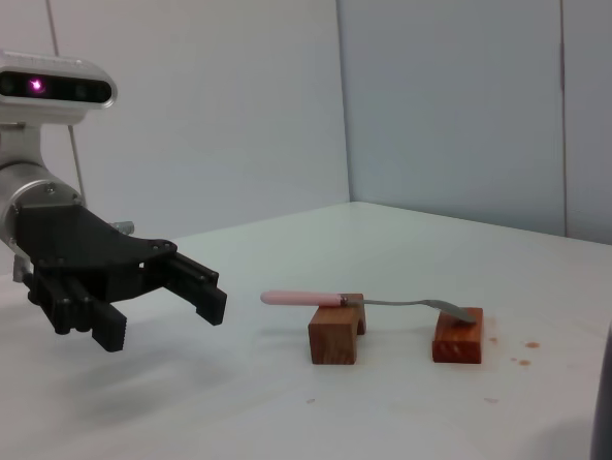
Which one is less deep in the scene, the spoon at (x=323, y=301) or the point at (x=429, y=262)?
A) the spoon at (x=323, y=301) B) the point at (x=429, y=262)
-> A
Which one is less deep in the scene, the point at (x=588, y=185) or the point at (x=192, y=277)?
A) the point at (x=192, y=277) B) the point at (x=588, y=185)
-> A
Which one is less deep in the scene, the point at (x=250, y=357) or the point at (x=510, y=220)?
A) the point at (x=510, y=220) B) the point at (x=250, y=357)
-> B
